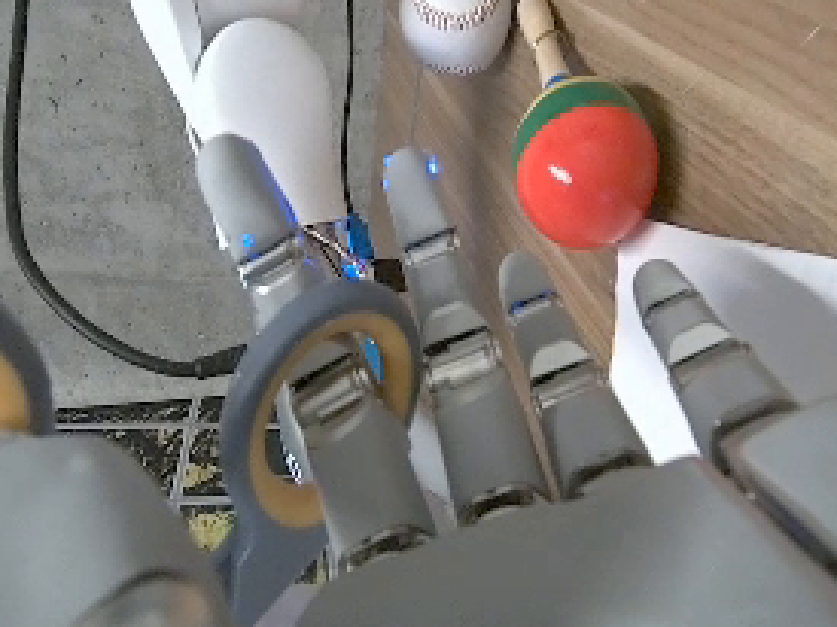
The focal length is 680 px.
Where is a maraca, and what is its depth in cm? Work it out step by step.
Location: (585, 141)
Endpoints: (521, 120), (643, 120)
Apparent span = 643 - 521 = 122 px
True span ~ 4.5 cm
Depth = focal length * true span / apparent span = 680 * 4.5 / 122 = 25.1 cm
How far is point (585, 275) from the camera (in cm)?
33.3
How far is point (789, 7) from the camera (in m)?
0.206
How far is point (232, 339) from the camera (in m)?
1.043
